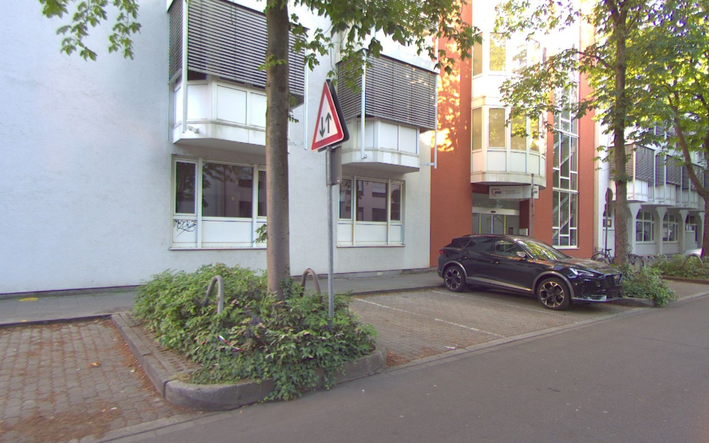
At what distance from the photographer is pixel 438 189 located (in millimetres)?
15436

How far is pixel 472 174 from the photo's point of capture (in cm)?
1632

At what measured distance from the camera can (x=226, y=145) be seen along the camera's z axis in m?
10.1

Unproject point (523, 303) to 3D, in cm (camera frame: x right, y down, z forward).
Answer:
(371, 173, 907)

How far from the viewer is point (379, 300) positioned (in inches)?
355

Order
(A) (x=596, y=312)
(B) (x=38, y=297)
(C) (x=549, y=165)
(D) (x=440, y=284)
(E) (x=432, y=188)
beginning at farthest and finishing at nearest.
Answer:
1. (C) (x=549, y=165)
2. (E) (x=432, y=188)
3. (D) (x=440, y=284)
4. (A) (x=596, y=312)
5. (B) (x=38, y=297)

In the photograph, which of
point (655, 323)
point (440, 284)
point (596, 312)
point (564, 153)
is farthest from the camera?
point (564, 153)

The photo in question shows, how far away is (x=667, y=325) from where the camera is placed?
23.1 feet

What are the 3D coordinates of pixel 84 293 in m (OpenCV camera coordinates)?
(-5.47, 1.41, 8.23)

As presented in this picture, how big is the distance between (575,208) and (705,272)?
796 centimetres

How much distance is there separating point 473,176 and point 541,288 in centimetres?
778

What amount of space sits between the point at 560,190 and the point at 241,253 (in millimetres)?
20476

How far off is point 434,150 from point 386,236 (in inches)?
157

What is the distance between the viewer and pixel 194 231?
9.85 meters

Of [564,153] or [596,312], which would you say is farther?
[564,153]

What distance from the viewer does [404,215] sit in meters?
14.0

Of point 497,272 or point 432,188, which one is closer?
point 497,272

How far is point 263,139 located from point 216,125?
4829 mm

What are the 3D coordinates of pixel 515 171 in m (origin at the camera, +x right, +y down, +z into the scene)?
(6.28, -1.88, 16.21)

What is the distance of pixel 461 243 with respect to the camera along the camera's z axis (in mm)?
11053

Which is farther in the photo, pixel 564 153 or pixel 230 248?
pixel 564 153

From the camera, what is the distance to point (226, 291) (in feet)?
18.8

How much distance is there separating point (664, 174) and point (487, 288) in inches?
865
